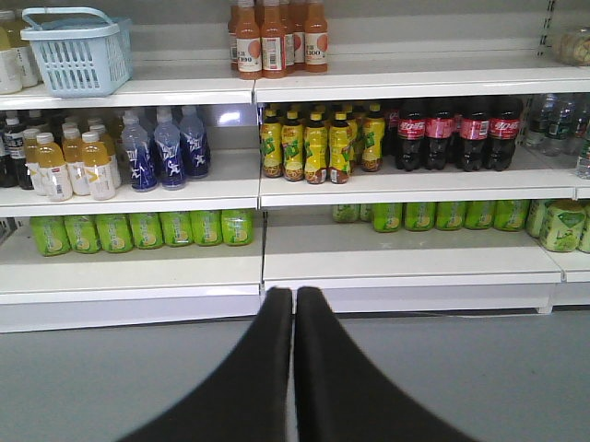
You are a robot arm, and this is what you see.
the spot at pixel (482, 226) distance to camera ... 1.55 metres
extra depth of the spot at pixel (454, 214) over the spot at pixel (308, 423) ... 1.43 metres
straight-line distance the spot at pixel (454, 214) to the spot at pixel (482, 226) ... 0.12 metres
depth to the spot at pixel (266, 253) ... 1.37 metres
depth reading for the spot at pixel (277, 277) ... 1.28 metres
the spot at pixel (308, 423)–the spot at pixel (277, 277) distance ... 1.21 metres
